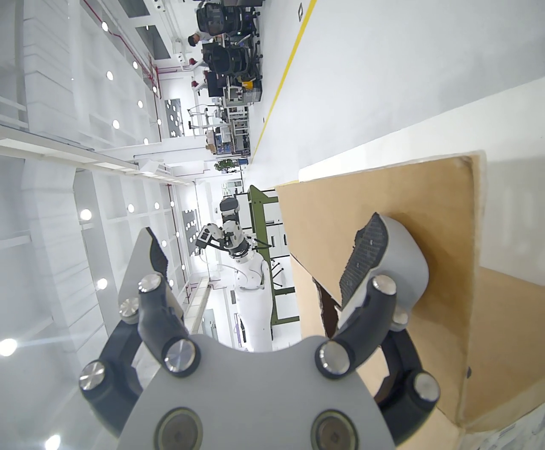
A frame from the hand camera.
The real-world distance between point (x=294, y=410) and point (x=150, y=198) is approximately 768 centimeters.
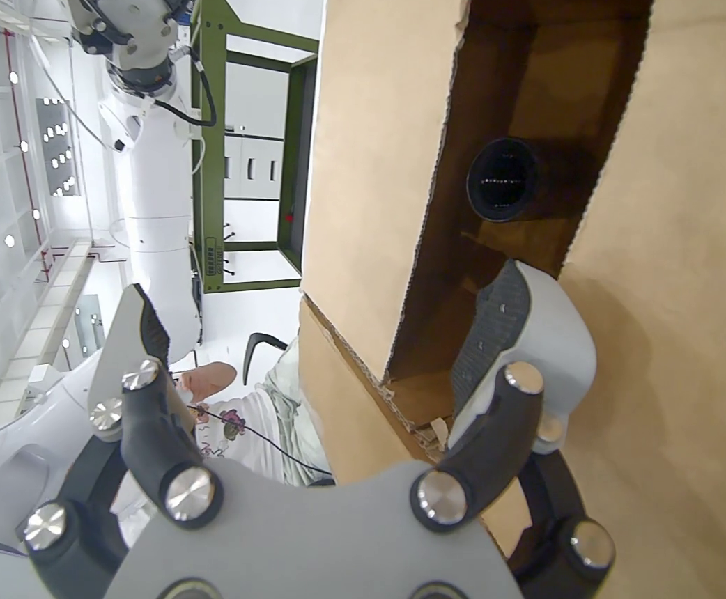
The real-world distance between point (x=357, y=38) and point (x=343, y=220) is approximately 10 centimeters.
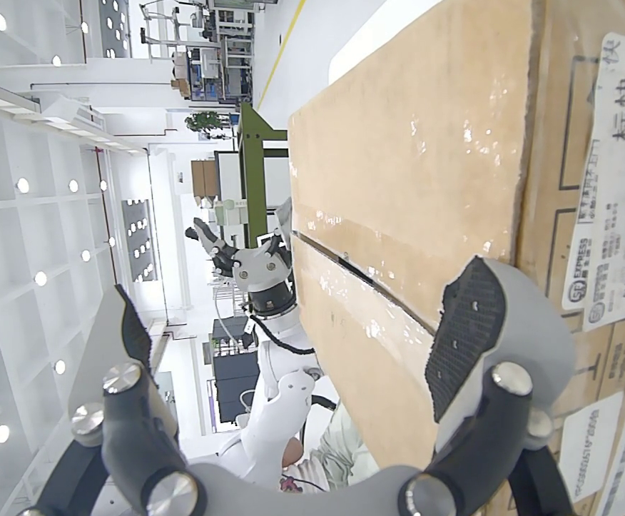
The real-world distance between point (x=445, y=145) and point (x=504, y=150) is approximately 2 centimeters.
